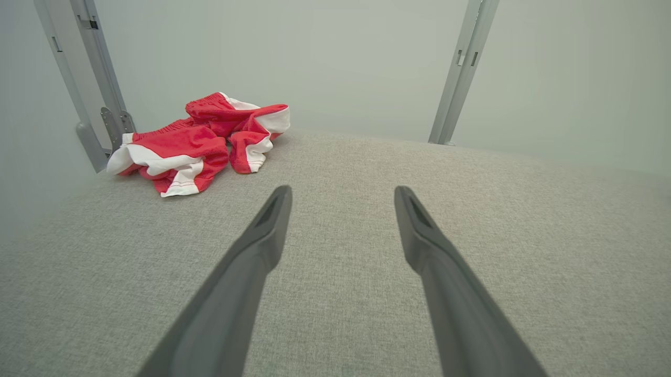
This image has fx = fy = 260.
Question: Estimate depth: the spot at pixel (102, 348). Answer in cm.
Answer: 15.0

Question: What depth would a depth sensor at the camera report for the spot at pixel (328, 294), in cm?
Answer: 19.2

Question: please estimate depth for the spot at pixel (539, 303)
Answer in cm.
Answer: 19.7

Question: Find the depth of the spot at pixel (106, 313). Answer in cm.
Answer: 16.6

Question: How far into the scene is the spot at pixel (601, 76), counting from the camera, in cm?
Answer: 59.3

